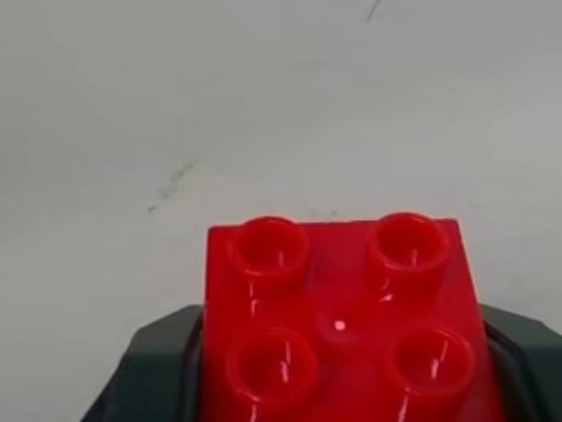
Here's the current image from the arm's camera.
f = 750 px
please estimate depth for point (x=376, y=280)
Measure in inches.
3 inches
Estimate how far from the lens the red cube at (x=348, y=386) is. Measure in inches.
3 inches
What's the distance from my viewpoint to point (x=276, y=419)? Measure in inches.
3 inches
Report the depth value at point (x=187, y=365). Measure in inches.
3 inches
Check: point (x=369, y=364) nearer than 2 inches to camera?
no
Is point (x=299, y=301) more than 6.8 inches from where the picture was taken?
no
